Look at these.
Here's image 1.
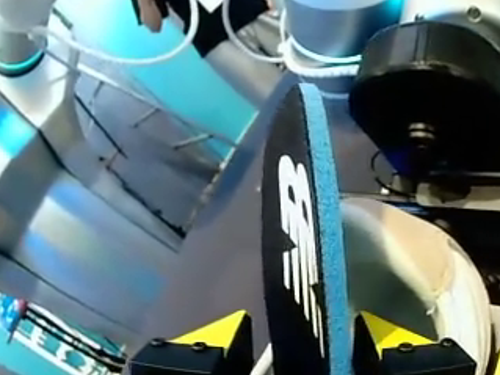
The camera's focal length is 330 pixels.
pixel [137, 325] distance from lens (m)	0.699
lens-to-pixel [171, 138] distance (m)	2.366
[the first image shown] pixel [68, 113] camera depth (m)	0.577
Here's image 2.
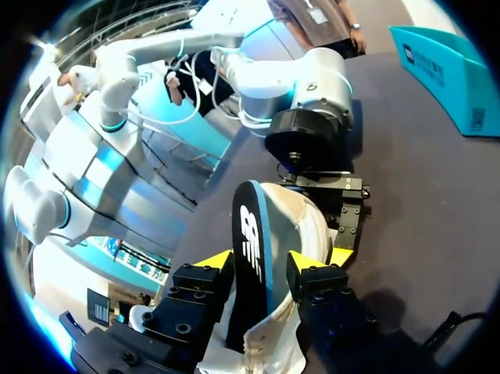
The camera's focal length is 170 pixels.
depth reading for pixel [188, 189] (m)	2.229
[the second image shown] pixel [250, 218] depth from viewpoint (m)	0.113
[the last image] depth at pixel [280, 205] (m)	0.122
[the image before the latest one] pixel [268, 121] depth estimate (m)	0.498
